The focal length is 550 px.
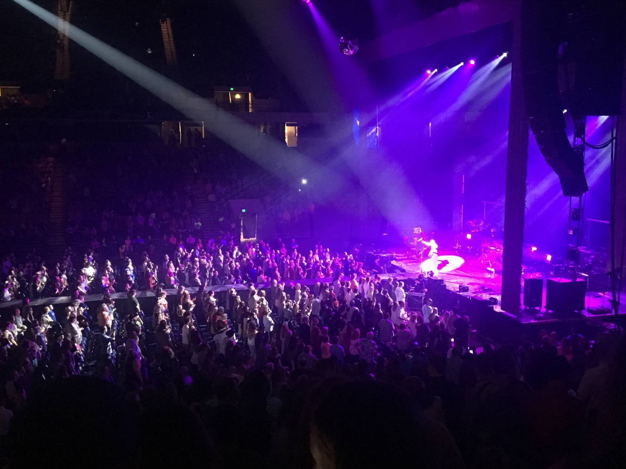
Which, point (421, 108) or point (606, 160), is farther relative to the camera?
point (421, 108)

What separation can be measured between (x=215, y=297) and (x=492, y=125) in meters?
13.3

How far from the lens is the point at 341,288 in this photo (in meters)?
12.6

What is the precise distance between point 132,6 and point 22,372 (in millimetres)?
21955

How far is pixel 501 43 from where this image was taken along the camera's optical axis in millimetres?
14557

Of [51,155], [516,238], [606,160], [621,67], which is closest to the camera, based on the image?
[621,67]

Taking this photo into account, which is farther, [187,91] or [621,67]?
[187,91]

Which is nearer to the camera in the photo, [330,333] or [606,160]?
[330,333]

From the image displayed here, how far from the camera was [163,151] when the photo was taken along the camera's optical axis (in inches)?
912

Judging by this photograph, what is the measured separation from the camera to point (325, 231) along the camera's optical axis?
23883 millimetres

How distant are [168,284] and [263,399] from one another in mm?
11124

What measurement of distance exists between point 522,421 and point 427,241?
742 inches

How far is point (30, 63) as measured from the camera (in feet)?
77.0

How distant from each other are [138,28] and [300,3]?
312 inches

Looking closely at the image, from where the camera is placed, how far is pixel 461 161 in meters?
23.0

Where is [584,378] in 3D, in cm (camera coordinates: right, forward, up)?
(205, 408, -109)

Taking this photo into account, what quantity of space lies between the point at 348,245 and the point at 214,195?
570 centimetres

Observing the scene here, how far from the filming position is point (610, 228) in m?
10.5

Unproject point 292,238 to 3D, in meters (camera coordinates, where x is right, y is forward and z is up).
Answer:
(-0.82, 22.50, -0.17)

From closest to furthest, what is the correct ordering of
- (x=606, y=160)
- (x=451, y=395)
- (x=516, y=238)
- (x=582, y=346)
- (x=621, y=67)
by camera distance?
1. (x=451, y=395)
2. (x=582, y=346)
3. (x=621, y=67)
4. (x=516, y=238)
5. (x=606, y=160)

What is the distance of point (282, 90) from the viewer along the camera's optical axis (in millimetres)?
25790

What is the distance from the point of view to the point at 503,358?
4.96 meters

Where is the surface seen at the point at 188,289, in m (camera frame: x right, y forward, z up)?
(-3.26, 14.54, -1.44)
